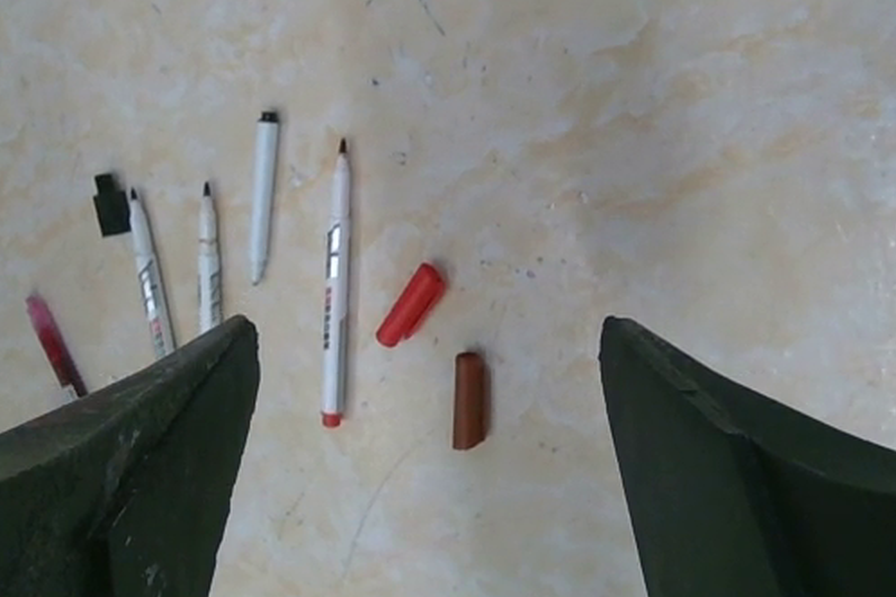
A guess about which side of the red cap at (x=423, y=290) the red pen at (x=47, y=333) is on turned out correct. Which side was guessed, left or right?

left

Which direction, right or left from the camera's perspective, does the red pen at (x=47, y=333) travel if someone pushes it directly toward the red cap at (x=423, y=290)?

right

